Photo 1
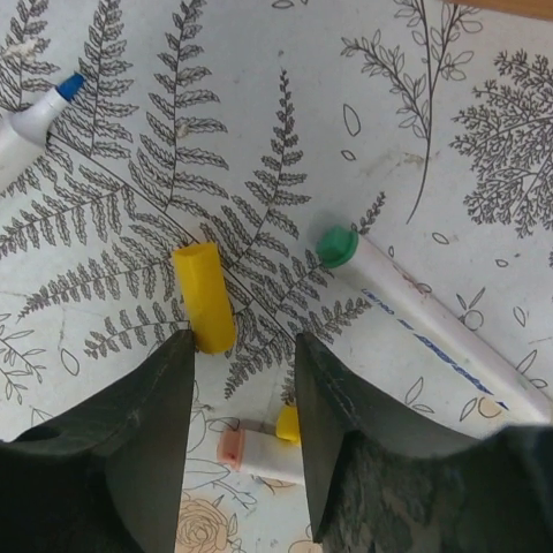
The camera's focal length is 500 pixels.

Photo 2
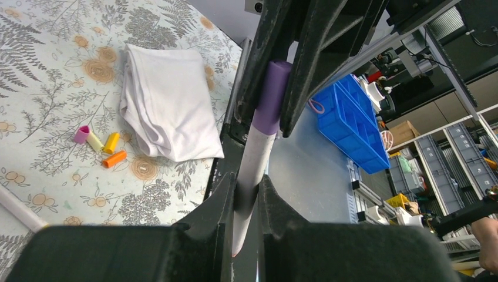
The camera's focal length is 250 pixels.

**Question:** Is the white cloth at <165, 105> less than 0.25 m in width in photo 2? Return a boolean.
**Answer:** True

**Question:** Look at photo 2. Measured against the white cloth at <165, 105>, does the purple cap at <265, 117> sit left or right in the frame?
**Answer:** Right.

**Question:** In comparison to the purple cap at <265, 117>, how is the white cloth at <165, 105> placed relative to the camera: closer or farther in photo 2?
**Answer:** Farther.

